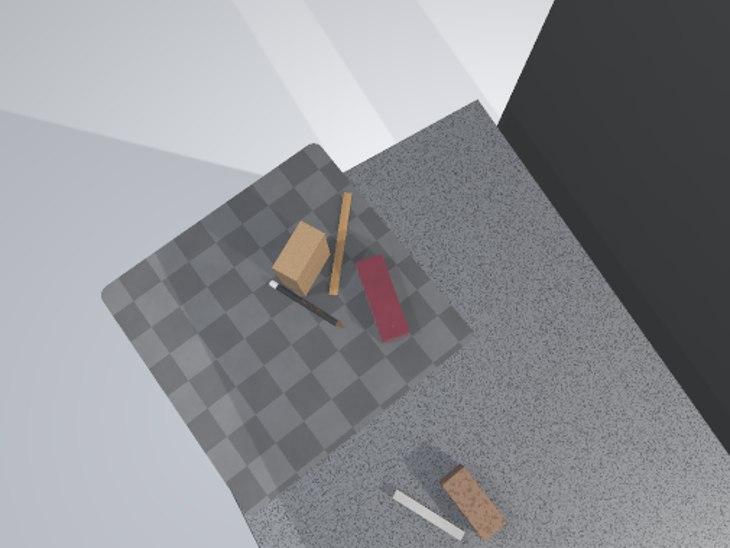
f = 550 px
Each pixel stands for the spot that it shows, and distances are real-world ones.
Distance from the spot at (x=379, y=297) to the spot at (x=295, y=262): 14.0 cm
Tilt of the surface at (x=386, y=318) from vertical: 90 degrees
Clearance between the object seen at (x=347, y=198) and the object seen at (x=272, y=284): 2.6 cm
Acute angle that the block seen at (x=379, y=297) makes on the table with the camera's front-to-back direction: 17 degrees
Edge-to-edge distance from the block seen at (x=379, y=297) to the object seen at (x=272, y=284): 4.7 cm
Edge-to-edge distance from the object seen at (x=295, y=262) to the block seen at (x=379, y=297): 4.5 cm
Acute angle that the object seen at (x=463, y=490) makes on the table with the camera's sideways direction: 53 degrees
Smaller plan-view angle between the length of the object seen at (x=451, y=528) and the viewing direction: 57 degrees
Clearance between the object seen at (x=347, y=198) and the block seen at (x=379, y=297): 2.2 cm
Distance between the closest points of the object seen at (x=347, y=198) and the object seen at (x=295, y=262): 0.7 cm
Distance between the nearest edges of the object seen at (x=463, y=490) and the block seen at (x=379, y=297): 19.5 cm
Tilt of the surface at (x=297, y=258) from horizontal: 1 degree
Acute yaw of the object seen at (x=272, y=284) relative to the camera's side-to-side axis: 32 degrees
